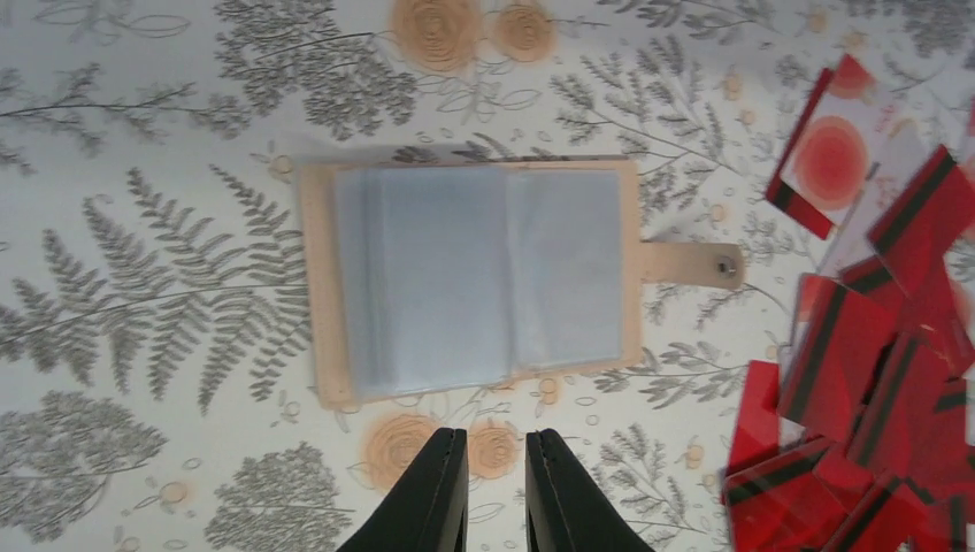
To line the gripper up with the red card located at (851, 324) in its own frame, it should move 21 centimeters right and 8 centimeters down.
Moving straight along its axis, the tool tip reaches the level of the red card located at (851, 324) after 19 centimeters.
